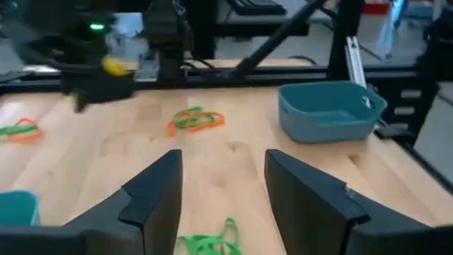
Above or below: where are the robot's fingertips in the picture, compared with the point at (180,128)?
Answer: Below
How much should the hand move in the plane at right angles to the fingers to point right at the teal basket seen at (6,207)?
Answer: Left: 203mm and down: 135mm
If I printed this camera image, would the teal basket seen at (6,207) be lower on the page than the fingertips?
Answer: Yes
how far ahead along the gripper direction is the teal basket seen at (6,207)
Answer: About 155mm
